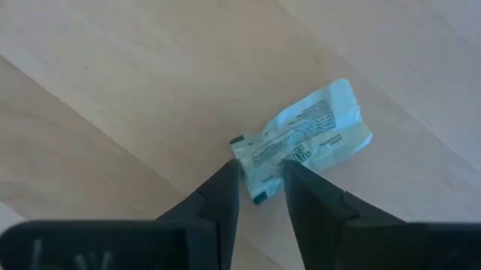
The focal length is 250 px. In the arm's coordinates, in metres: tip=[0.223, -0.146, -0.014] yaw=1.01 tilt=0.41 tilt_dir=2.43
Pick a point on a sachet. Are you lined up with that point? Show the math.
Sachet: at (304, 139)
Where the gripper would land: (264, 176)
Gap right in the image ≈ 0.017 m
Gap up in the image ≈ 0.016 m
Image right, in the arm's axes = (cos(yaw), sin(yaw)) = (cos(1.01), sin(1.01)) = (0.532, 0.847)
Image up, in the arm's axes = (-sin(yaw), cos(yaw)) = (-0.847, 0.532)
Move = gap right × image right + gap up × image up = 0.017 × (0.532, 0.847) + 0.016 × (-0.847, 0.532) = (-0.005, 0.023) m
New position = tip + move = (0.223, -0.146) + (-0.005, 0.023) = (0.218, -0.123) m
Length of the move = √((-0.005)² + 0.023²) = 0.024 m
Lined up (within 0.02 m)? 0.024 ≥ 0.02, so no
